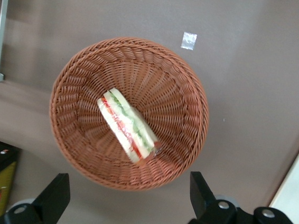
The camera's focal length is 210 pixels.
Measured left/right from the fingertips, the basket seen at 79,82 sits 11.2 centimetres to the left.
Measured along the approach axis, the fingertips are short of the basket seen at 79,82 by 24.6 centimetres.
